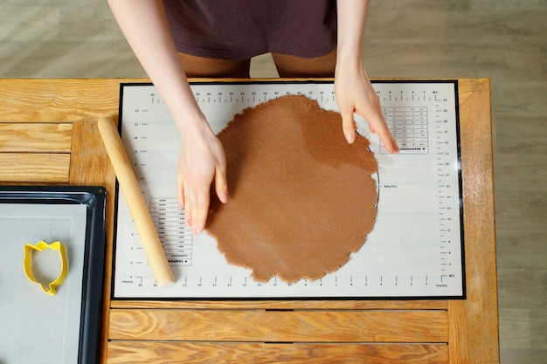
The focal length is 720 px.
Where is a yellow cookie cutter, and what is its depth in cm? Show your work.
Location: (29, 264)
Opposite edges: (38, 243), (56, 293)
Size in the image = sqrt((56 - 38)^2 + (293 - 243)^2) = 53 px
Actual size: about 9.3 cm
Depth = focal length * actual size / size in the image = 720 * 9.3 / 53 = 126.3 cm
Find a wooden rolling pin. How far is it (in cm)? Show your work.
Location: (135, 202)
Opposite edges: (103, 118), (168, 284)
Size in the image = sqrt((168 - 103)^2 + (284 - 118)^2) = 178 px
Actual size: about 30.3 cm
Depth = focal length * actual size / size in the image = 720 * 30.3 / 178 = 122.6 cm
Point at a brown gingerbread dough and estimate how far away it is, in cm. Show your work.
Location: (293, 191)
Opposite edges: (287, 280), (298, 97)
Size in the image = sqrt((298 - 287)^2 + (280 - 97)^2) = 183 px
Actual size: about 31.7 cm
Depth = focal length * actual size / size in the image = 720 * 31.7 / 183 = 124.7 cm
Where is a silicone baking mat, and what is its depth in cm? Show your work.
Location: (388, 248)
Opposite edges: (118, 203), (459, 198)
Size in the image = sqrt((459 - 118)^2 + (203 - 198)^2) = 341 px
Actual size: about 59.2 cm
Depth = focal length * actual size / size in the image = 720 * 59.2 / 341 = 125.0 cm
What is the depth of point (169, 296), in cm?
123.5
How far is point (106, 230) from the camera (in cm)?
125.8
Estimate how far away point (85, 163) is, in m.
1.282
